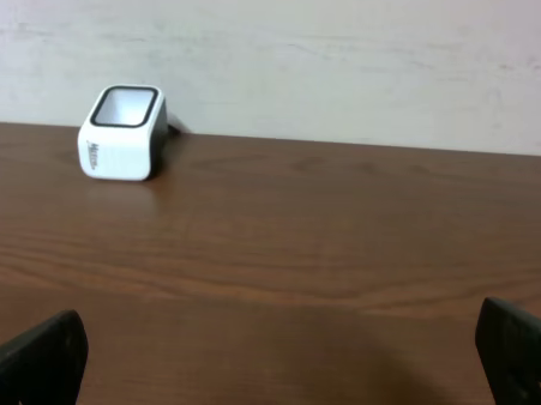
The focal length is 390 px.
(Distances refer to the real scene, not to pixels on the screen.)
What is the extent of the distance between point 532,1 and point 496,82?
10.1cm

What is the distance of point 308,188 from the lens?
476 mm

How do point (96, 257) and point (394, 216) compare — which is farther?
point (394, 216)

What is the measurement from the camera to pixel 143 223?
15.95 inches

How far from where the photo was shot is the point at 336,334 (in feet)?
0.962

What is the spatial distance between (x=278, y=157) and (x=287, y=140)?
0.060 m

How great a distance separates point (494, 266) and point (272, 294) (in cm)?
21.4

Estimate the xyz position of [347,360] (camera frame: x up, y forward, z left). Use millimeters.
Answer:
(-112, 275, -54)

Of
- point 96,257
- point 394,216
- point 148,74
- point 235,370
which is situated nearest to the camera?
point 235,370

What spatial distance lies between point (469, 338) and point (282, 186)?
0.852 ft

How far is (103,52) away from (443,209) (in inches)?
19.32

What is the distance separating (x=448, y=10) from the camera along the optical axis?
18.99 inches

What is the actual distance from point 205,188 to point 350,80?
25.4 centimetres

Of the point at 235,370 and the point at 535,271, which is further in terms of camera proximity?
the point at 535,271

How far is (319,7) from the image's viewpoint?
490 millimetres

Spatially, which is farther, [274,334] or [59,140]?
[59,140]

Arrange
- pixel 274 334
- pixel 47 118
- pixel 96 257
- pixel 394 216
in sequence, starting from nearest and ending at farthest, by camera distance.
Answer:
pixel 274 334 < pixel 96 257 < pixel 394 216 < pixel 47 118

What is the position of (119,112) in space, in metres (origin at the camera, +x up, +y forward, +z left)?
(0.111, 0.473, 0.184)

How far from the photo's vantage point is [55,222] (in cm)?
40.0

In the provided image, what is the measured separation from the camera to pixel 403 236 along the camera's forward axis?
0.400 meters

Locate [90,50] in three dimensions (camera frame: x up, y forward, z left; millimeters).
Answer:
(211, 537, 250)

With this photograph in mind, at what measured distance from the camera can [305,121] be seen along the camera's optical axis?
0.576 meters

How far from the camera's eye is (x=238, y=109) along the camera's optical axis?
0.572 m
